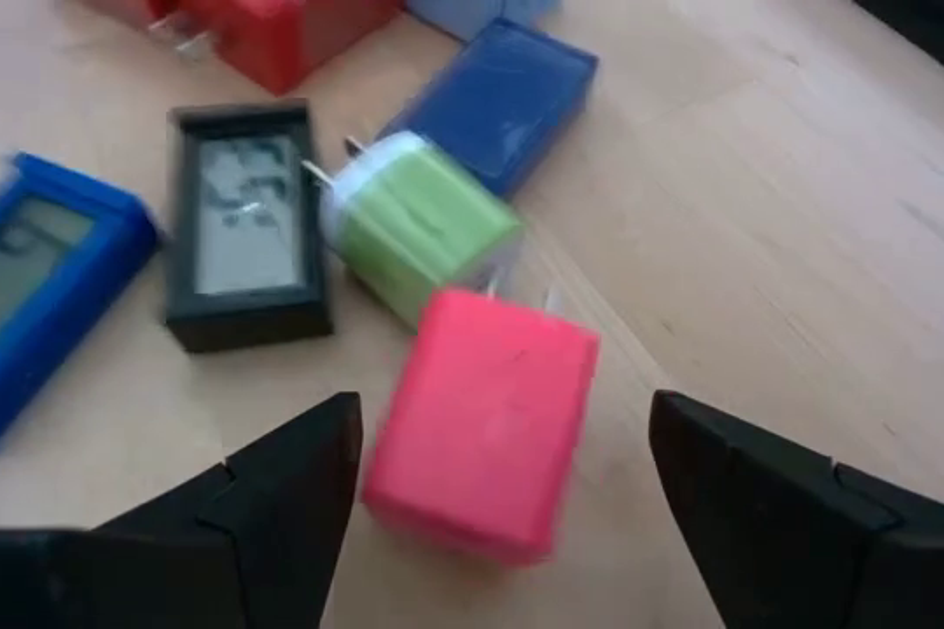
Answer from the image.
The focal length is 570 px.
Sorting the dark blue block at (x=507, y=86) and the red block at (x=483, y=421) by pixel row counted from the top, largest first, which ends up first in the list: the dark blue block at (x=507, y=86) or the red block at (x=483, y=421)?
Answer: The red block.
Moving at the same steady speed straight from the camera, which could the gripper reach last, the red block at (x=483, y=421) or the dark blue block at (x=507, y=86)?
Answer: The dark blue block.
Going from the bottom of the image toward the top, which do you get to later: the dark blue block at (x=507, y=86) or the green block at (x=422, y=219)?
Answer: The dark blue block.
